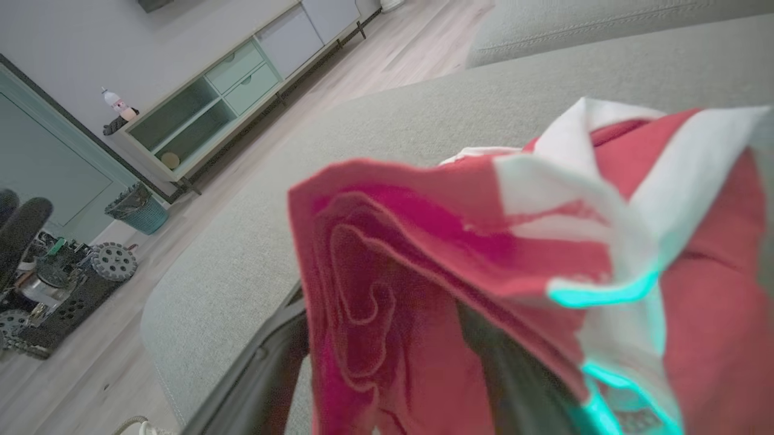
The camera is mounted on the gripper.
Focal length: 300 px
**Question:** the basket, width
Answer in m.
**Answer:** 0.26

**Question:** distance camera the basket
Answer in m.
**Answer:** 1.66

